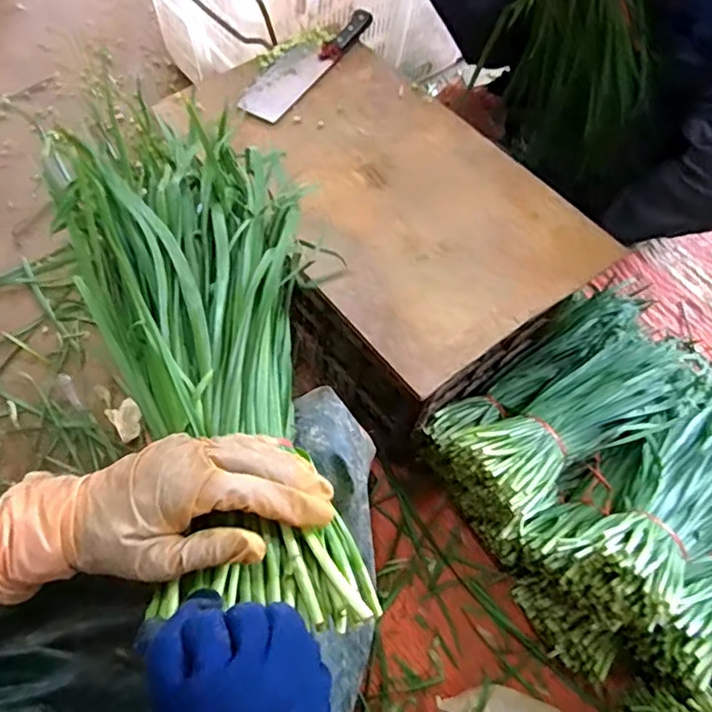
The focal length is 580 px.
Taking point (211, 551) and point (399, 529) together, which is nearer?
point (211, 551)

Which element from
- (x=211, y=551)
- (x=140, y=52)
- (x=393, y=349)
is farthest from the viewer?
(x=140, y=52)

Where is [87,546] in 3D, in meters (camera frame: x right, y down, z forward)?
(-0.142, 0.101, 0.292)

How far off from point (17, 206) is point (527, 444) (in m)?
0.994

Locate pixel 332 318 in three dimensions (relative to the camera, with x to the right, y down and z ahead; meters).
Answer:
(-0.032, -0.048, 0.779)

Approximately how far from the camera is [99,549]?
0.292m

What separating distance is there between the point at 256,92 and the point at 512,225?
1.326ft

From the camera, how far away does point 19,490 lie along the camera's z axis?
1.013ft

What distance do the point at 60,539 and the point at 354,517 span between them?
216 millimetres

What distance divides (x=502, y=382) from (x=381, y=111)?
426 mm

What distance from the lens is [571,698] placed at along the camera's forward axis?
0.762 m

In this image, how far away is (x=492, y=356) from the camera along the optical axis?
831 millimetres

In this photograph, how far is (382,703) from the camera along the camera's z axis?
2.435ft

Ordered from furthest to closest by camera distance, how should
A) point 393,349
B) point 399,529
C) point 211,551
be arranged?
point 399,529
point 393,349
point 211,551

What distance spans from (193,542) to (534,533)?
582mm

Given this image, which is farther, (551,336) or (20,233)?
(20,233)

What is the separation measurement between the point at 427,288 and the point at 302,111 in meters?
0.335

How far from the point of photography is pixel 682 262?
115.5 centimetres

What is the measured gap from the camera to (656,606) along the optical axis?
1.990ft

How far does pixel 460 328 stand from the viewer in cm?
67.7

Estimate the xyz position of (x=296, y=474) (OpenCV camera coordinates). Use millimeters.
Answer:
(-35, 70, 336)

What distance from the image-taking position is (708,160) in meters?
0.749
